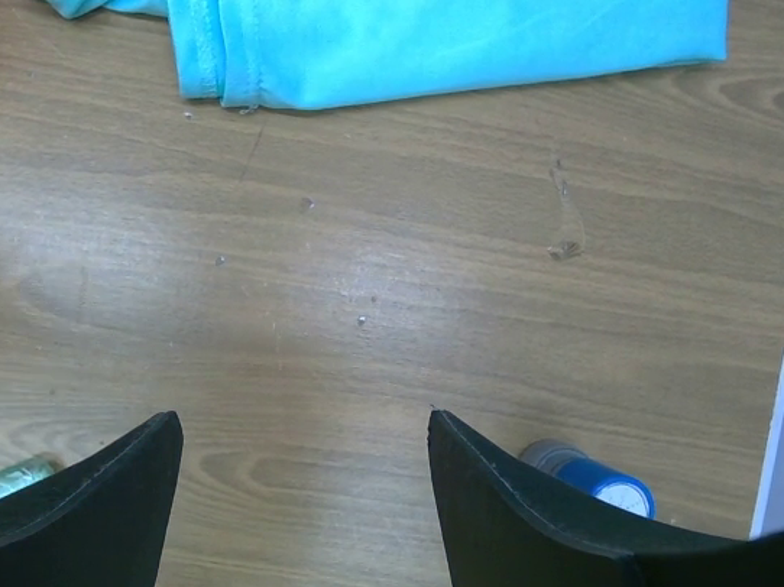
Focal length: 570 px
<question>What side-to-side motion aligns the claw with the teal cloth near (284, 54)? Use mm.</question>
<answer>10 millimeters left.</answer>
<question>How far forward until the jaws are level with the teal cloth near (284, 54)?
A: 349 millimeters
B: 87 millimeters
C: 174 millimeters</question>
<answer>C</answer>
